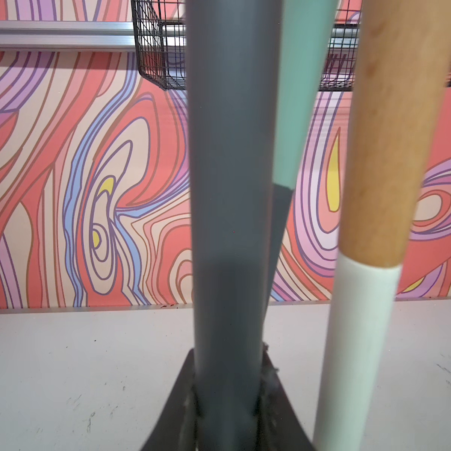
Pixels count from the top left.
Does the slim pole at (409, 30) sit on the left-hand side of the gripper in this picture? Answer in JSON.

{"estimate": false}

